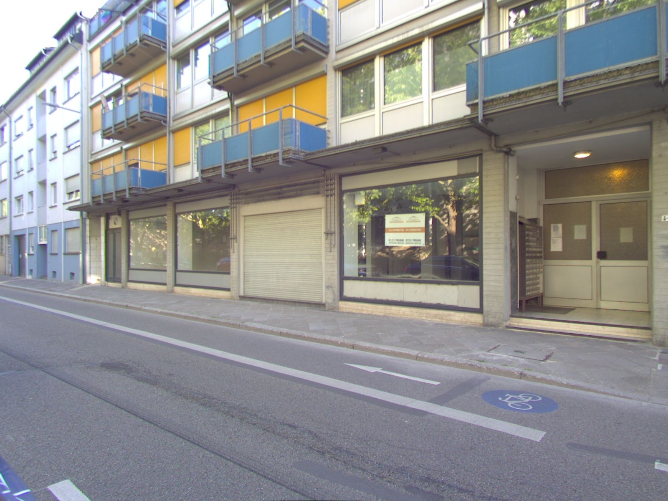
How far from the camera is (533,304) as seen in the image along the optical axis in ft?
30.7

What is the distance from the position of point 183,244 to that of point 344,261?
320 inches

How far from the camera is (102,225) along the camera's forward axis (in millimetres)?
21042

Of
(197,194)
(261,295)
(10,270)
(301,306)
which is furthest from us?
(10,270)

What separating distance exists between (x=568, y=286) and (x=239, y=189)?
30.2ft

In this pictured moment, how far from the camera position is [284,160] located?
9.73 metres

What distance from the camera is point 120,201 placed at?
15.6 meters

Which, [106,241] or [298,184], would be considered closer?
[298,184]

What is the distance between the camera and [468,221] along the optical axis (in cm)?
1680

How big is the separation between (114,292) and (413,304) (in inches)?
518

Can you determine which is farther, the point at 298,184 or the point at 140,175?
the point at 140,175

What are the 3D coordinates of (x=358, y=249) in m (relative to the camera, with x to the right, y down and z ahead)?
(0.64, -0.04, 10.95)

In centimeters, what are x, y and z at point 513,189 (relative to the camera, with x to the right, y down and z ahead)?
(345, -114, 816)

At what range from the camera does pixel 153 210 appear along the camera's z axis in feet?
54.3

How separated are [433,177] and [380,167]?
54.9 inches

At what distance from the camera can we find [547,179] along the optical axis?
9.73 m

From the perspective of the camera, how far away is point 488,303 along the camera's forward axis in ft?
26.4

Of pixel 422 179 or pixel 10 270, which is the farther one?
pixel 10 270

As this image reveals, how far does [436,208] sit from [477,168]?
243 inches

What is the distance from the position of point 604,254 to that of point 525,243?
1904 mm

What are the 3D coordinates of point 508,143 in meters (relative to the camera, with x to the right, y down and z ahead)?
(3.24, -1.94, 7.89)

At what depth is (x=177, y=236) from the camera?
15633mm

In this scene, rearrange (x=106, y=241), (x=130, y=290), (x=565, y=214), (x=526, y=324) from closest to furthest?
(x=526, y=324), (x=565, y=214), (x=130, y=290), (x=106, y=241)
